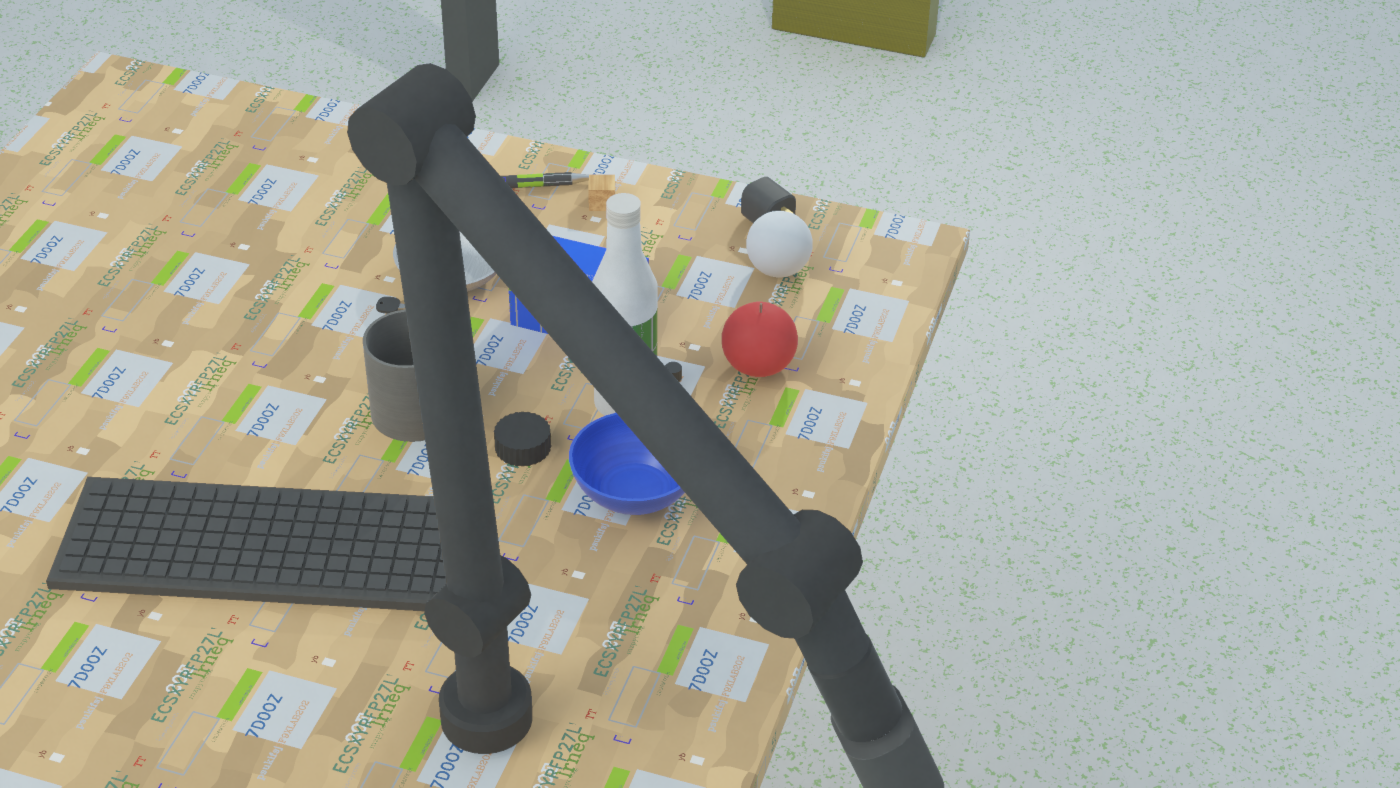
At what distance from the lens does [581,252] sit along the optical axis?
2160 mm

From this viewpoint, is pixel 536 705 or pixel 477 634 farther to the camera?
pixel 536 705

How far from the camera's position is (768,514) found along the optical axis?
4.571 ft

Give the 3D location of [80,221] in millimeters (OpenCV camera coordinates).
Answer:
(-641, -179, 2304)

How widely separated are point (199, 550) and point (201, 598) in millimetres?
45

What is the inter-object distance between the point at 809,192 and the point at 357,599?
5.508ft

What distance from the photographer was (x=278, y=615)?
6.219ft

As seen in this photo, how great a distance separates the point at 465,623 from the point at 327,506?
13.05 inches

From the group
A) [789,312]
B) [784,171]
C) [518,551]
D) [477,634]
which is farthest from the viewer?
[784,171]

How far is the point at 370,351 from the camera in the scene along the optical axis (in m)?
2.053

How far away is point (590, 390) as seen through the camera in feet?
6.947

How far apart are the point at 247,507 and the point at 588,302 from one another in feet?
2.196

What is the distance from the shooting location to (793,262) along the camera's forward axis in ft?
7.264

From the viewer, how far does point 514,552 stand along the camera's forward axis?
195.5cm

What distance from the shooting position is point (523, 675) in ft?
5.930

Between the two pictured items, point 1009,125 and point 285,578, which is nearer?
point 285,578

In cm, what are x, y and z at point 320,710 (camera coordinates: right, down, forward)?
(-31.0, 25.9, 181.8)
